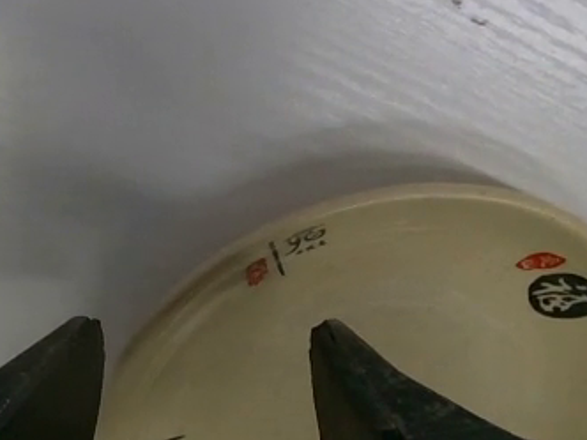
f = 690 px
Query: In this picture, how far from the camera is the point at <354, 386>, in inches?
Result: 4.2 inches.
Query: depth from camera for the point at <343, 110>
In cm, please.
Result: 15.5 centimetres.
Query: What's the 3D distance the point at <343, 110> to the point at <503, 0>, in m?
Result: 0.040 metres.
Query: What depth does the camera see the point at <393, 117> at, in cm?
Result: 15.8 centimetres.
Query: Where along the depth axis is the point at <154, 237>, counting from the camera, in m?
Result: 0.158 metres.
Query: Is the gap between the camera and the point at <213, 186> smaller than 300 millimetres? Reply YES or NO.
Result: YES.
